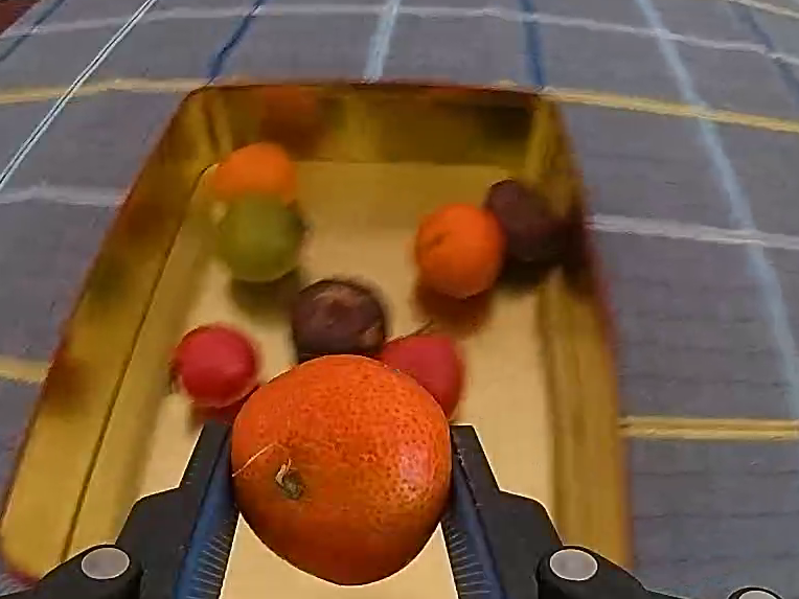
### More than 50 mm wide: is that true of the orange seen at (341, 445)?
[A] Yes
[B] No
B

### Do you think the gold tin tray or the dark brown fruit seen at (335, 314) is closer to the camera?
[A] the dark brown fruit
[B] the gold tin tray
A

### Can you measure the orange seen at (341, 445) to the dark brown fruit seen at (335, 314)?
[A] 135 mm
[B] 328 mm
[C] 87 mm
[D] 211 mm
A

